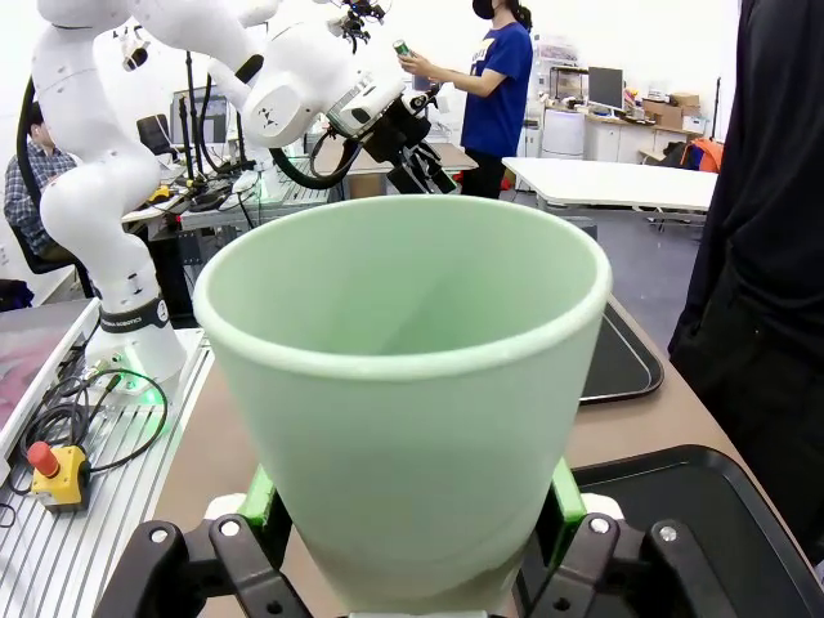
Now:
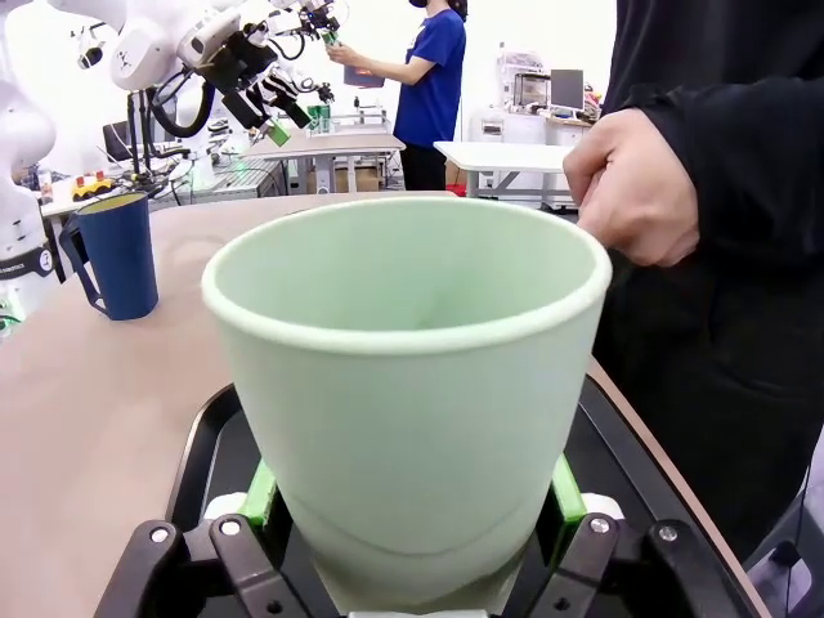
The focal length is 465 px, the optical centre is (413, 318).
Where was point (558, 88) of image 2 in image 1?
[597, 87]
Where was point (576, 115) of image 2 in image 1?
[614, 113]
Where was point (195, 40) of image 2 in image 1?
[358, 110]
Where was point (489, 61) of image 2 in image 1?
hidden
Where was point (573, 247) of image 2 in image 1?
on the gripper
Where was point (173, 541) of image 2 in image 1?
on the gripper
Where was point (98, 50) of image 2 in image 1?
[143, 51]
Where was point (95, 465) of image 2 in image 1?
hidden
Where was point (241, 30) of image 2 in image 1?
[402, 102]
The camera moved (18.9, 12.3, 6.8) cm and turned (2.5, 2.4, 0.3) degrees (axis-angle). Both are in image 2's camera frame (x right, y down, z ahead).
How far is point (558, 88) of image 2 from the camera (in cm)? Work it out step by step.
In image 1: (597, 87)
Lens distortion: too large to triangulate
Depth by eye ~ 366.8 cm
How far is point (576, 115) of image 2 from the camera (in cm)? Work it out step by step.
In image 1: (614, 113)
Lens distortion: too large to triangulate
Depth by eye ~ 371.5 cm
